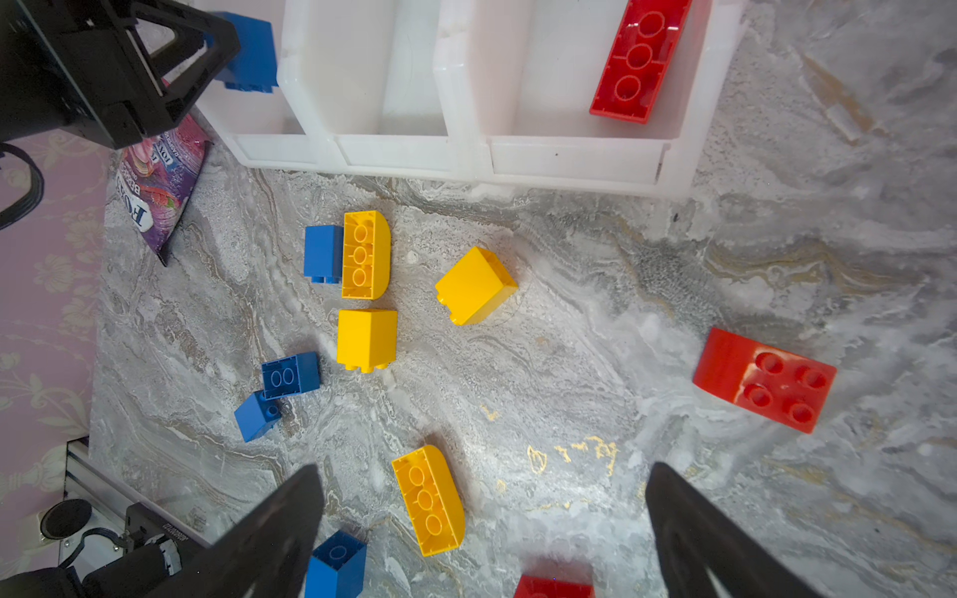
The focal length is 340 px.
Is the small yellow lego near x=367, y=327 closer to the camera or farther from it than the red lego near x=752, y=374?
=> farther
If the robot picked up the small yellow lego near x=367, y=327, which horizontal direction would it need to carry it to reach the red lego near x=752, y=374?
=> right
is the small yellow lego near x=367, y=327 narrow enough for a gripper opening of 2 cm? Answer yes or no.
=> no
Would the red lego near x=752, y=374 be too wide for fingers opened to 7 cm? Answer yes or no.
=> no
